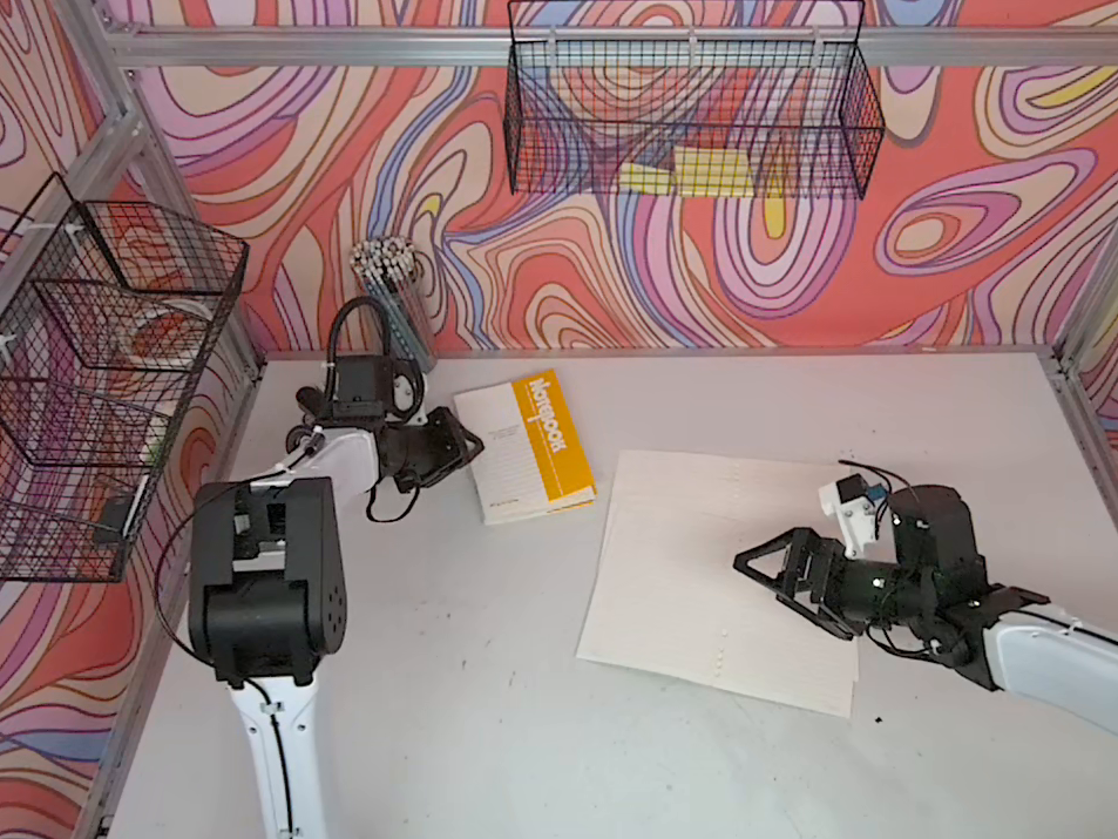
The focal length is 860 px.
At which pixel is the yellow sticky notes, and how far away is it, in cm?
(689, 173), 83.7 cm
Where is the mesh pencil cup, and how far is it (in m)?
(390, 265), 1.067 m
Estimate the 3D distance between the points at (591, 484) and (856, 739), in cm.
42.1
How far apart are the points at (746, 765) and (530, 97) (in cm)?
76.5
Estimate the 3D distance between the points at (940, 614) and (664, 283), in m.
0.64
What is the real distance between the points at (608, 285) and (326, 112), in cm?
41.1
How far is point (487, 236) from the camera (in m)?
1.11
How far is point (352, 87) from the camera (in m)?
0.96
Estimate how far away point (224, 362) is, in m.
1.21
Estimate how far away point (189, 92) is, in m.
0.95
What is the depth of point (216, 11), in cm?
89.2
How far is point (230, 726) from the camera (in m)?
0.60
